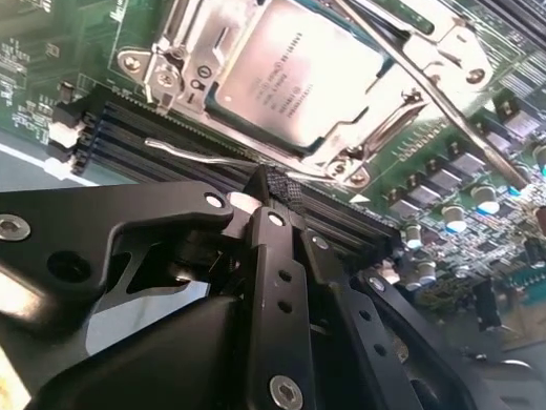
depth of the cpu at column 296, row 67
12 cm
Taking depth into account, what's the distance between the cpu at column 296, row 67 and the green board at column 18, row 57?
10 cm
What's the distance from my viewpoint to point column 410, row 193?
16 cm
nearer the camera? point column 140, row 291 or point column 244, row 129
Point column 140, row 291
depth from camera for point column 363, row 148
15 cm
